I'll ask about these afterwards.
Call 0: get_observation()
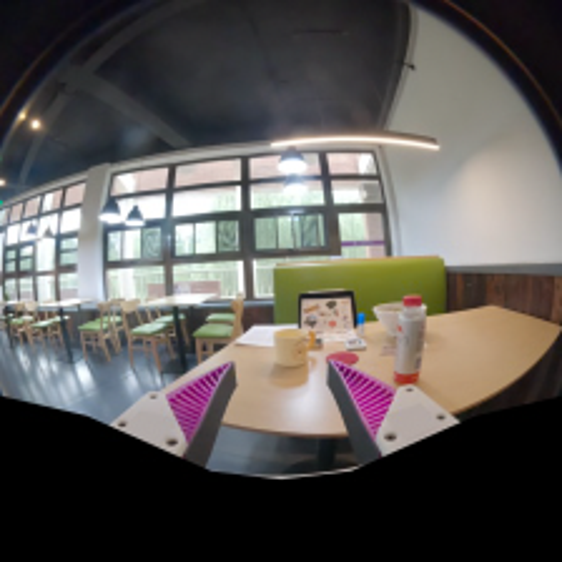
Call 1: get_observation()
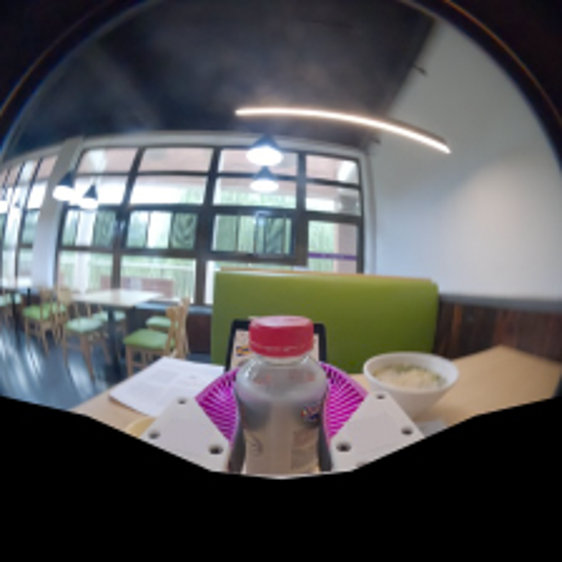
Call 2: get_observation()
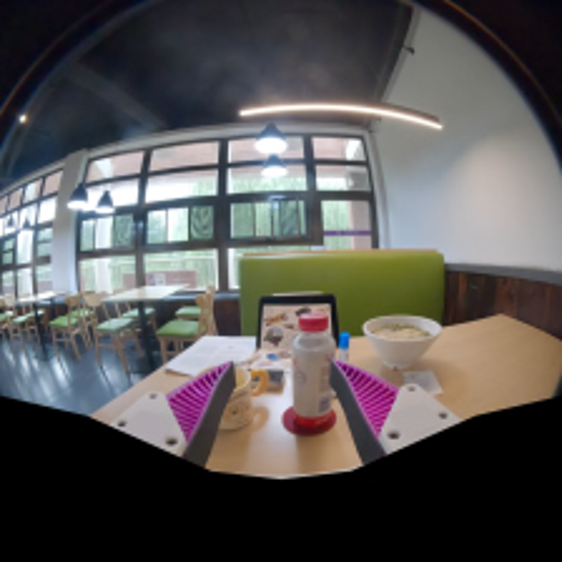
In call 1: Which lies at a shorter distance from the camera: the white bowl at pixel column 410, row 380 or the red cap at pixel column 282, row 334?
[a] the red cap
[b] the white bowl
[a] the red cap

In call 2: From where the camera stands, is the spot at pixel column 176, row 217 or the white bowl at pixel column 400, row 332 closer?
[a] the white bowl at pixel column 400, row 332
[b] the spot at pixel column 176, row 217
[a] the white bowl at pixel column 400, row 332

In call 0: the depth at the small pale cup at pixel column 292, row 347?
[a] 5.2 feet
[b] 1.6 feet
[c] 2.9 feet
[b] 1.6 feet

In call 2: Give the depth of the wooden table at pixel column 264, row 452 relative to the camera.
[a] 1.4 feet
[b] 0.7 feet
[b] 0.7 feet

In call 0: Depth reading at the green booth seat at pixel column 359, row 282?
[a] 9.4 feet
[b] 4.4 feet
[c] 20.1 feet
[b] 4.4 feet

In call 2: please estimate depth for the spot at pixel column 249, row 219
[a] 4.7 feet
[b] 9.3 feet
[b] 9.3 feet

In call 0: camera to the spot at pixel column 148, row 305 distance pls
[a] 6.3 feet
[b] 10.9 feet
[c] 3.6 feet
[a] 6.3 feet

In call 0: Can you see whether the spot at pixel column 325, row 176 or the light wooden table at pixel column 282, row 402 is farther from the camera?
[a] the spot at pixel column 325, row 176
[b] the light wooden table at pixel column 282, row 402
[a] the spot at pixel column 325, row 176

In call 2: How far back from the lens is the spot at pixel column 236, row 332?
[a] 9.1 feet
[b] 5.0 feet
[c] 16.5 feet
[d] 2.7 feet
[a] 9.1 feet

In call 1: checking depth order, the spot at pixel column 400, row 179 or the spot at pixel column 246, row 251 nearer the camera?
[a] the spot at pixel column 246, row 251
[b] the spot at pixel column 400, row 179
[b] the spot at pixel column 400, row 179

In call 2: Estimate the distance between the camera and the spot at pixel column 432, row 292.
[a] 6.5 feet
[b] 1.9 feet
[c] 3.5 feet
[c] 3.5 feet

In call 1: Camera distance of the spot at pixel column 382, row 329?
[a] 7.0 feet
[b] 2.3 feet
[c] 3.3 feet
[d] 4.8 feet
[c] 3.3 feet

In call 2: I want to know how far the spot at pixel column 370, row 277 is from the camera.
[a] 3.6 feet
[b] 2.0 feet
[a] 3.6 feet

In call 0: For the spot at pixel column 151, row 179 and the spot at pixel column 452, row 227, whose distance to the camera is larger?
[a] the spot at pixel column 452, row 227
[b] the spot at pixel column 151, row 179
[b] the spot at pixel column 151, row 179

